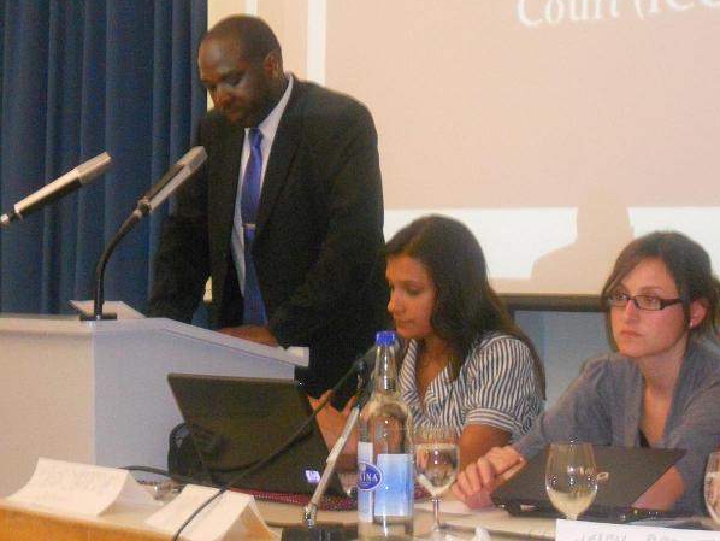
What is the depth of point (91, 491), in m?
3.19
